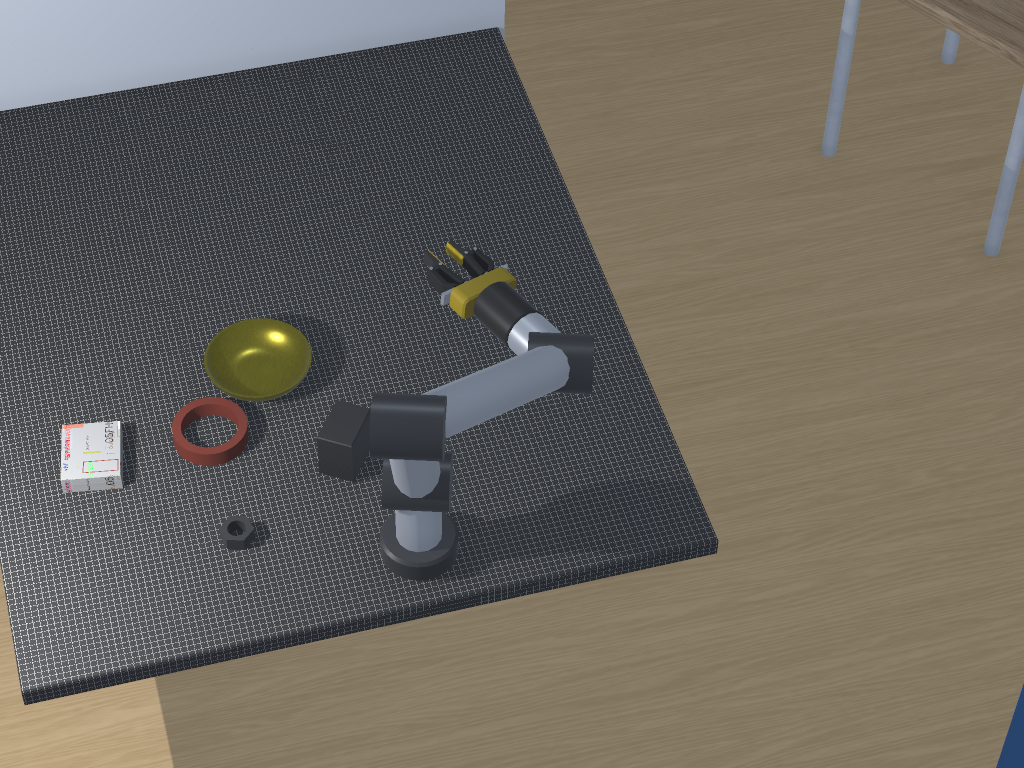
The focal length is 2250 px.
Relative to the camera, the spot at x=209, y=463 sits at a depth of 9.7 feet.
Between the nut at pixel x=235, y=526 and the spot at x=434, y=624, the one closer to the camera is the nut at pixel x=235, y=526.
The distance from the camera to the spot at x=383, y=623 is 9.3 feet.
